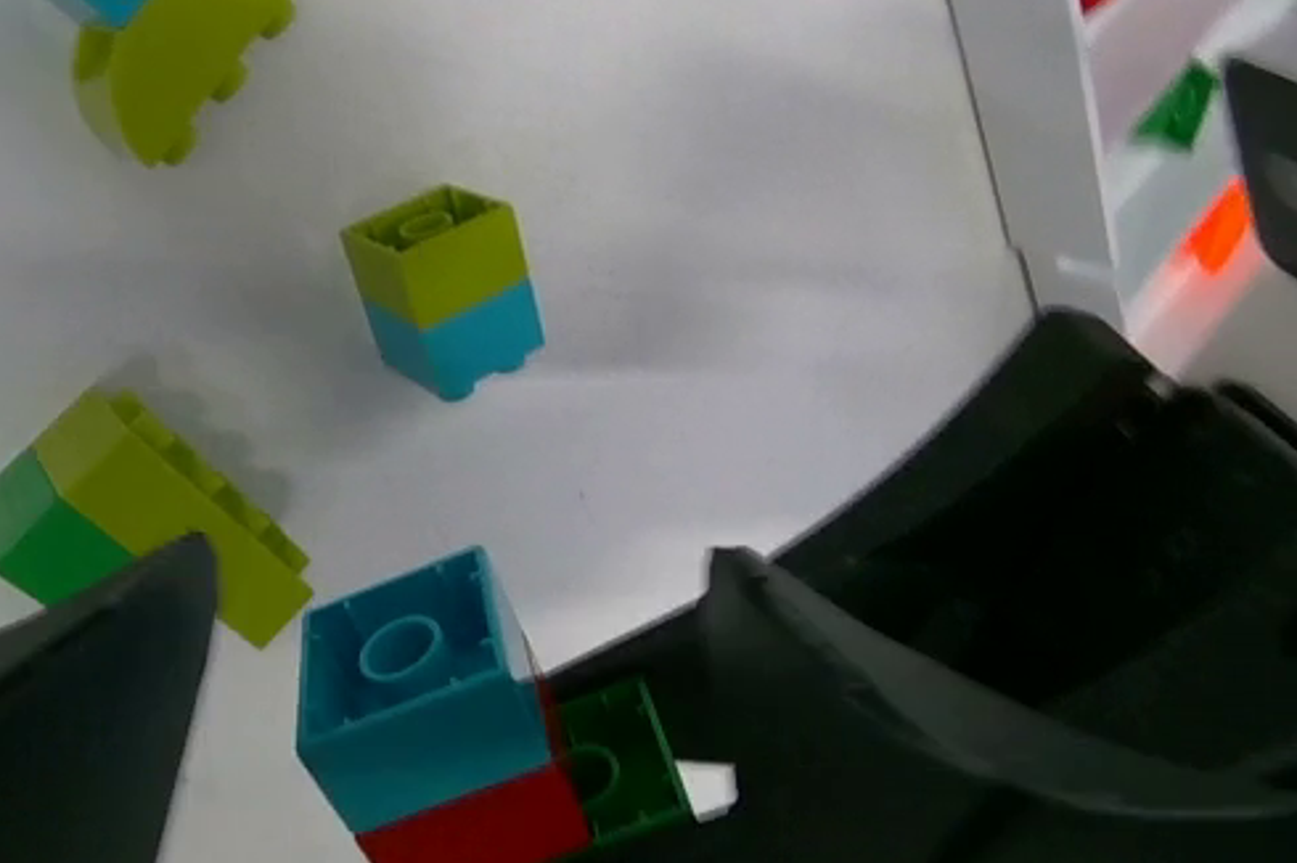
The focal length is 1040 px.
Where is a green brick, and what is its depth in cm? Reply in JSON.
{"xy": [41, 546], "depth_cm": 20.8}
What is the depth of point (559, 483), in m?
0.320
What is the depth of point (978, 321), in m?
0.412
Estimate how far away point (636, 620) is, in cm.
36.1
